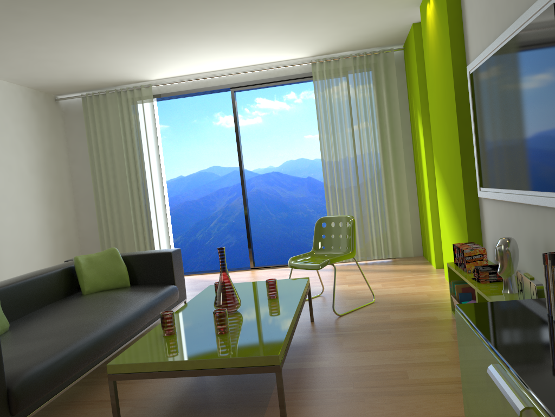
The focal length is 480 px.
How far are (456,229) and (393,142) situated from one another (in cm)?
218

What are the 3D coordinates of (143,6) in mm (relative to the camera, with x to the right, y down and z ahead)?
(-1083, -1629, 3879)

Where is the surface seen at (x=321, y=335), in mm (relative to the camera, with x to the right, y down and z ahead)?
(308, 894, 3394)

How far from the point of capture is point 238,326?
2.61 metres

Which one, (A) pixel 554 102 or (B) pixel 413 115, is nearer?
(A) pixel 554 102

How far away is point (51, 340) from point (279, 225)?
1002 cm

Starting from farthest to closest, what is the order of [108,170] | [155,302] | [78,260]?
[108,170]
[78,260]
[155,302]

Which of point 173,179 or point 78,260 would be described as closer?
point 78,260

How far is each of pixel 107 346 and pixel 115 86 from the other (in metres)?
4.46

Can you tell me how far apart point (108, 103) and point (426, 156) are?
4.15 m

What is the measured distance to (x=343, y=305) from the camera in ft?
13.6

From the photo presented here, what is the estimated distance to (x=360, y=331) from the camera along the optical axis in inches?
133

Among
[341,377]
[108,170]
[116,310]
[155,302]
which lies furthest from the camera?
[108,170]

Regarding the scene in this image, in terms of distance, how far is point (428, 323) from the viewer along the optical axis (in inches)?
133

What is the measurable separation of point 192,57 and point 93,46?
3.71 feet

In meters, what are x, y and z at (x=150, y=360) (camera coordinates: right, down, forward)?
(-0.58, 0.70, 2.20)

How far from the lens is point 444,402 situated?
7.31ft

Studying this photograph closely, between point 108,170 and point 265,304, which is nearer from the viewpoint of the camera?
point 265,304

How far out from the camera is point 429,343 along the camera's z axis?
3.00 metres

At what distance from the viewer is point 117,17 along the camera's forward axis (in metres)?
4.05

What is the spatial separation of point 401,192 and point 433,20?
2.39m

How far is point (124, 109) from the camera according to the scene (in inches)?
252

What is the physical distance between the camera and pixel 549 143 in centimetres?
218
